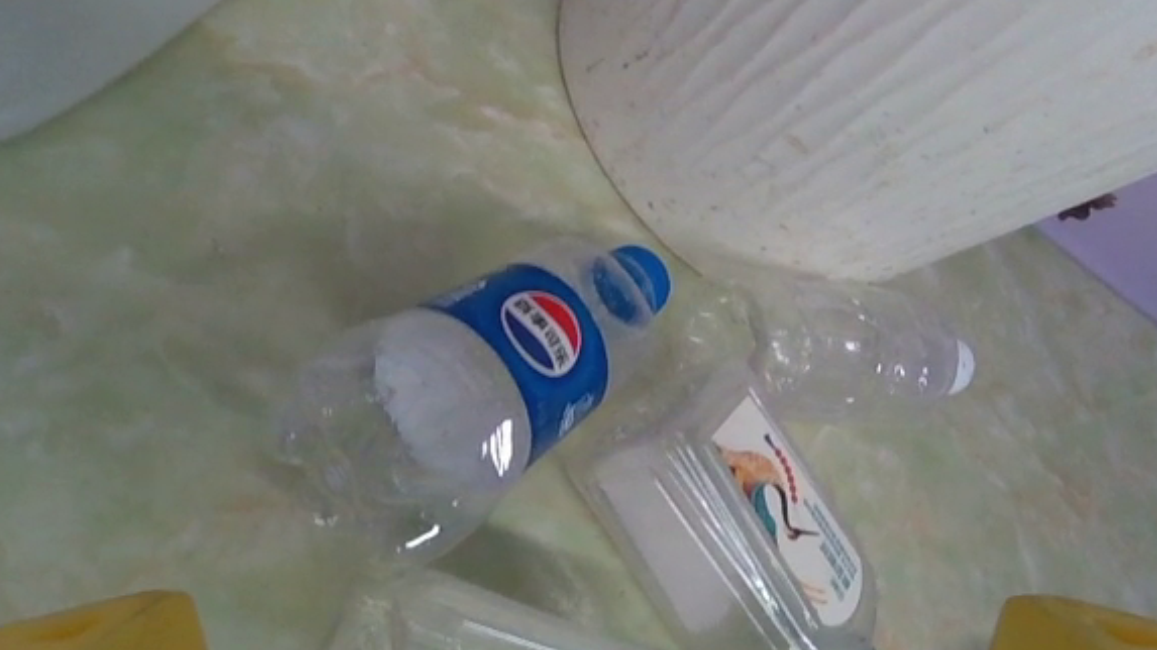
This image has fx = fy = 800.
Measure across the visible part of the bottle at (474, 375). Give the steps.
True size: about 5.3 cm
Edge pixels: (409, 309), (547, 448)
Size in the image = sqrt((547 - 409)^2 + (448 - 309)^2) = 196 px
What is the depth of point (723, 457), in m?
0.241
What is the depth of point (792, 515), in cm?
25.1
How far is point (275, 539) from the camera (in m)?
0.218
